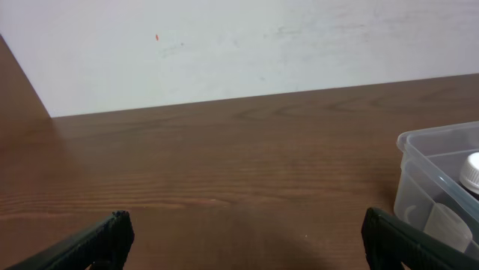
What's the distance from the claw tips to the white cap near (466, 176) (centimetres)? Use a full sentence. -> The Euclidean distance from the gripper fingertips to the white cap near (466, 176) is 19.2 centimetres.
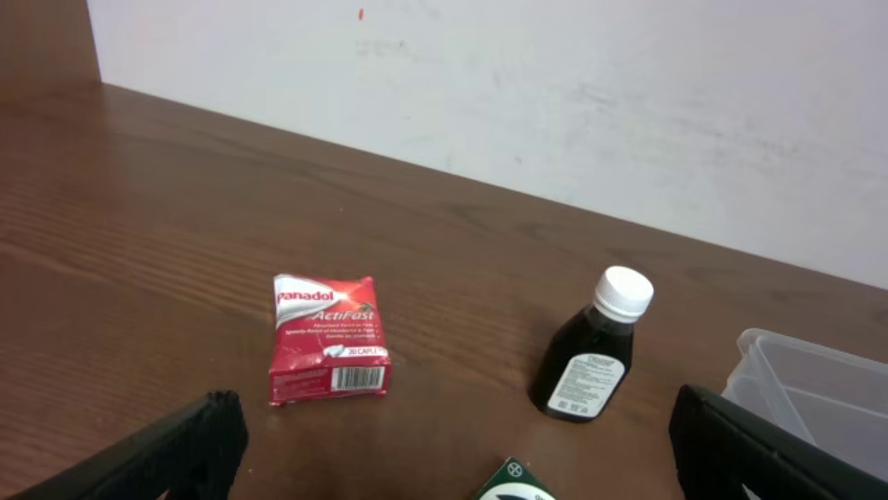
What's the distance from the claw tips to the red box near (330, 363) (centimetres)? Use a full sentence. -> The Euclidean distance from the gripper fingertips to the red box near (330, 363) is 18.6 centimetres.
